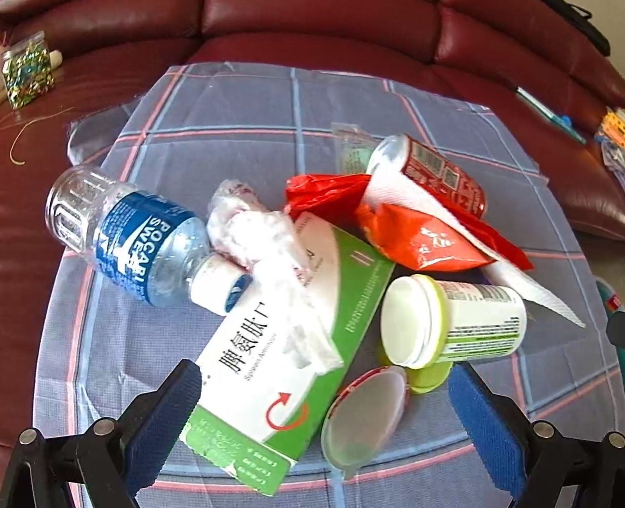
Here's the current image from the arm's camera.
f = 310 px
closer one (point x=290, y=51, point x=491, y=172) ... Point x=491, y=172.
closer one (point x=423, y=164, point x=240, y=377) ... Point x=240, y=377.
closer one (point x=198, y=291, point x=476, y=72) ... Point x=198, y=291.
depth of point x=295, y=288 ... 14.1 cm.
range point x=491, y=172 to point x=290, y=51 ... 52.5 cm.
